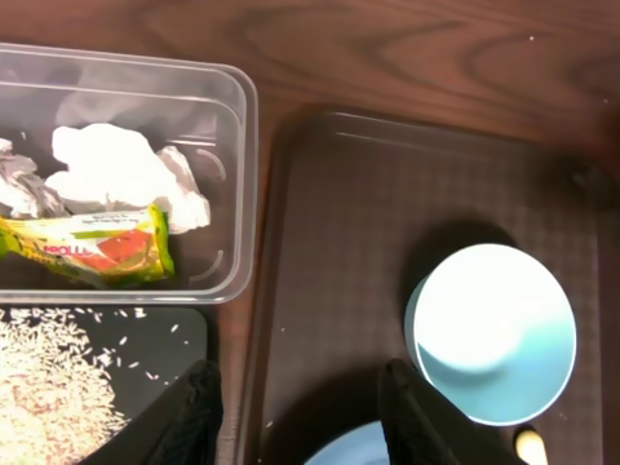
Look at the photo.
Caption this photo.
A robot gripper above a dark tray with a pale blue cup, next to a clear bin of discarded wrappers.

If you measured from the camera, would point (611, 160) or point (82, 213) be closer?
Point (82, 213).

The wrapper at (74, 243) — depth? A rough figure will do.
26cm.

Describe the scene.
A clear plastic bin holding crumpled white material and a yellow, green and red wrapper sits on a dark wood-grain surface. Beside it is a dark tray with a light blue cup and part of another blue item, and below the bin is a dark area scattered with pale grains. Two dark gripper fingers reach in from the bottom edge.

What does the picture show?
It shows a view past dark gripper fingers of a clear bin with crumpled trash, a dark tray holding light blue dishware, and a pile of pale grains on a wooden surface.

